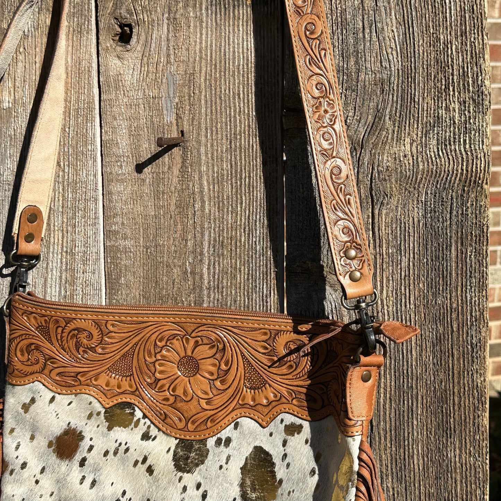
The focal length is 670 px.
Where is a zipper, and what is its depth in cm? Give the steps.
Position in the image: (175, 307)
Edges: (14, 297), (340, 322)
Size in pixels = √((340 - 14)² + (322 - 297)²) = 327 px
Real size ≈ 26.8 cm
Depth = focal length × real size / size in pixels = 670 × 26.8 / 327 = 54.9 cm
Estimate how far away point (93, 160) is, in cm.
59.9
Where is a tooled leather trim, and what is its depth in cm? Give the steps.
Position in the image: (183, 364)
Edges: (10, 344), (343, 385)
Size in pixels = √((343 - 10)² + (385 - 344)²) = 336 px
Real size ≈ 27.3 cm
Depth = focal length × real size / size in pixels = 670 × 27.3 / 336 = 54.4 cm
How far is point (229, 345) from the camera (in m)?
0.542
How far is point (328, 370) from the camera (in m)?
0.531
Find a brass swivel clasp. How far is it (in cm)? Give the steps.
Position in the image: (364, 318)
Edges: (359, 297), (374, 351)
Size in pixels = √((374 - 359)² + (351 - 297)²) = 56 px
Real size ≈ 4.2 cm
Depth = focal length × real size / size in pixels = 670 × 4.2 / 56 = 50.2 cm
